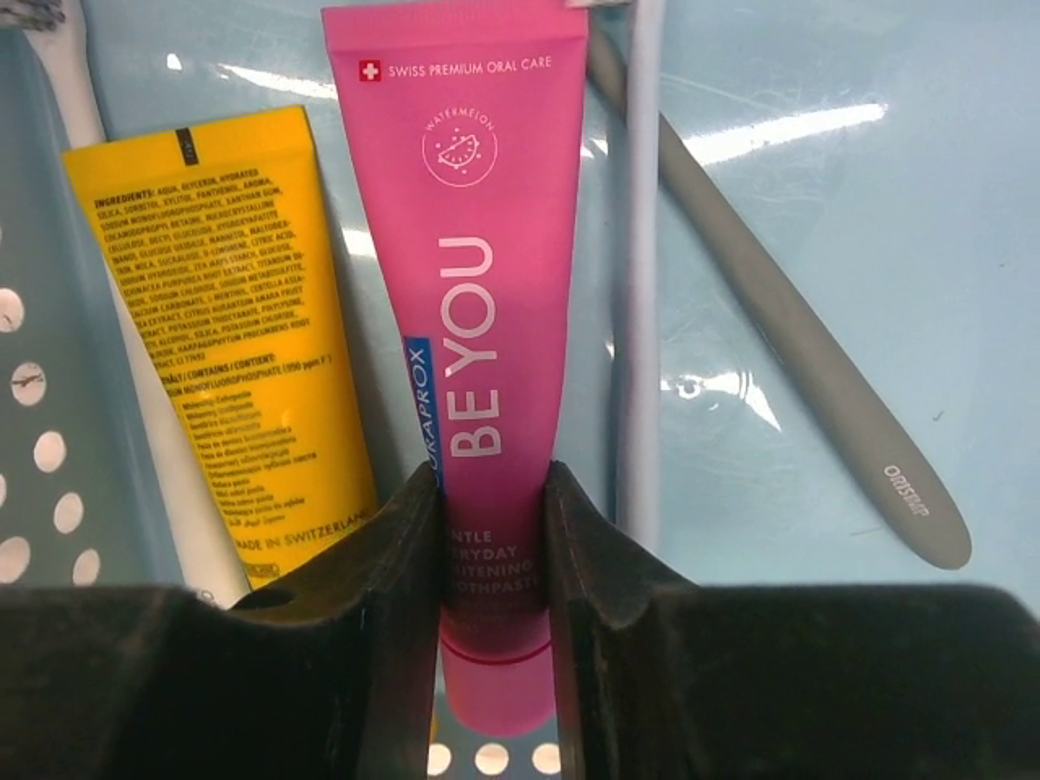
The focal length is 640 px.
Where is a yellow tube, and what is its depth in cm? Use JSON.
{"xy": [207, 215], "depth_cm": 11.9}
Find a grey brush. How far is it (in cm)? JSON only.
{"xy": [868, 437], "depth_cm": 14.2}
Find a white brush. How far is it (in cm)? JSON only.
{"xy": [67, 49], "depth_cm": 11.3}
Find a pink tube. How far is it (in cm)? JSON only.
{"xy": [460, 93], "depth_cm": 11.0}
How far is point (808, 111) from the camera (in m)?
0.122
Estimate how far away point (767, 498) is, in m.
0.157
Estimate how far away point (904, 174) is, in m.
0.127
